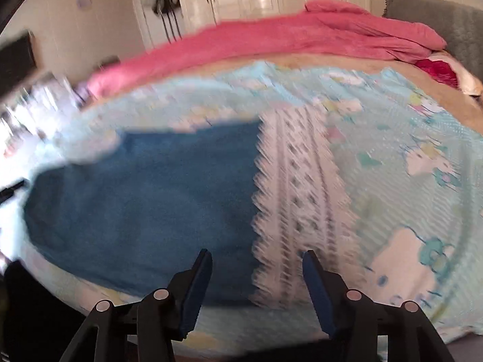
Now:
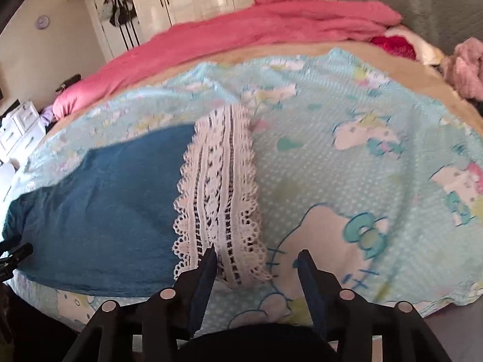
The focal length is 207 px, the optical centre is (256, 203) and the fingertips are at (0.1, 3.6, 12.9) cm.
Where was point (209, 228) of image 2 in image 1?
[302, 234]
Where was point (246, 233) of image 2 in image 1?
[348, 245]
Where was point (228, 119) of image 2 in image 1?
[305, 120]
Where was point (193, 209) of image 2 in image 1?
[277, 209]
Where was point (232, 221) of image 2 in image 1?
[333, 230]
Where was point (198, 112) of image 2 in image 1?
[262, 110]
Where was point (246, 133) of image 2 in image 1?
[327, 142]
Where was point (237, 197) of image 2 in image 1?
[334, 206]
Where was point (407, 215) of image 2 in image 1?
[466, 245]
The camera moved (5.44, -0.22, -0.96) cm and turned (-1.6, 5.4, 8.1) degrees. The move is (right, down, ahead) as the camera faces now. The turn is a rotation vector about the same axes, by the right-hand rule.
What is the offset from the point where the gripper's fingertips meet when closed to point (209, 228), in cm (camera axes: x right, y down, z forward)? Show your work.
Match in image 1: (302, 234)
Lens distortion: small
Corrected for the turn = (302, 234) rotated by (1.6, -5.4, -8.1) degrees = (285, 222)
Shift in x = 285 − 209 = 76 px
Pixels from centre = 285 − 256 = 29 px
Depth = (focal length × move right − pixels from centre × move ahead) ÷ shift = (207 × 5.44 − 29 × (-0.96)) ÷ 76 = (1126.08 − (-27.84)) ÷ 76 = 1153.92 ÷ 76 = 15.2 cm
Right of the camera = (x − centre x) × depth ÷ focal length = (209 − 256) × 15.2 ÷ 207 = -3.5 cm
Down from the camera = (y − centre y) × depth ÷ focal length = (228 − 203) × 15.2 ÷ 207 = 1.8 cm
Offset = (right, down, depth) − fingertips = (-3.5, 1.8, 15.2) − (0.1, 3.6, 12.9) = (-3.6, -1.8, 2.3) cm
Between the fingers? no
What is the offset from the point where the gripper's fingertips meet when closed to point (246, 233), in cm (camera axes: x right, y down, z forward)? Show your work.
Match in image 1: (348, 245)
Lens distortion: too large to triangulate
Estimated depth ≈ 13.7 cm
Right of the camera = (x − centre x) × depth ÷ focal length = (246 − 256) × 13.7 ÷ 207 = -0.7 cm
Down from the camera = (y − centre y) × depth ÷ focal length = (233 − 203) × 13.7 ÷ 207 = 2.0 cm
Offset = (right, down, depth) − fingertips = (-0.7, 2.0, 13.7) − (0.1, 3.6, 12.9) = (-0.8, -1.6, 0.8) cm
Between the fingers? maybe
